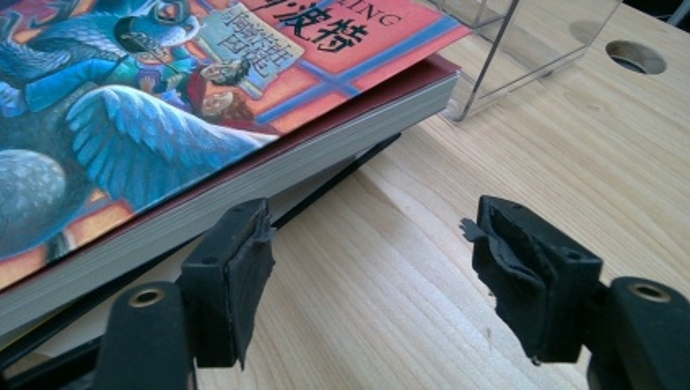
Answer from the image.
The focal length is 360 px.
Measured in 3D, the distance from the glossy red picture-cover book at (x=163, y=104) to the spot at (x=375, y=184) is 120 mm.
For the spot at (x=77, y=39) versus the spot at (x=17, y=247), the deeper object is the spot at (x=77, y=39).
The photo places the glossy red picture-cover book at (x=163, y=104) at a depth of 134 mm.
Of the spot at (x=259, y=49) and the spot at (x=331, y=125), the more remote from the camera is the spot at (x=259, y=49).
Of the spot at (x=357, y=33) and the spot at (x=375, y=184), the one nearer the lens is the spot at (x=357, y=33).
